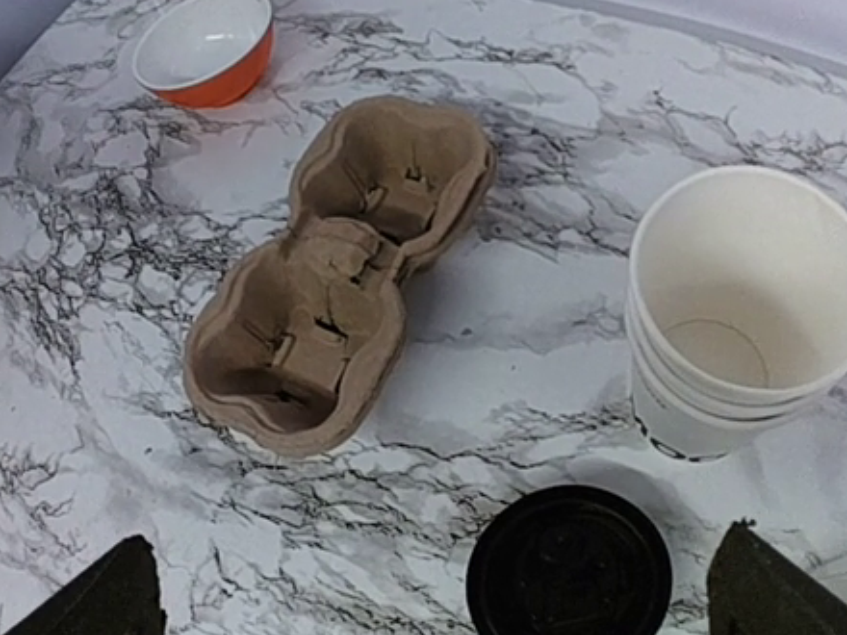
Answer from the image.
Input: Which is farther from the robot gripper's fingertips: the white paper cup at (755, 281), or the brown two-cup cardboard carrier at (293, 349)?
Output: brown two-cup cardboard carrier
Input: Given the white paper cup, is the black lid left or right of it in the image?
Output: left
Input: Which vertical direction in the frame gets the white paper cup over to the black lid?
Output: down
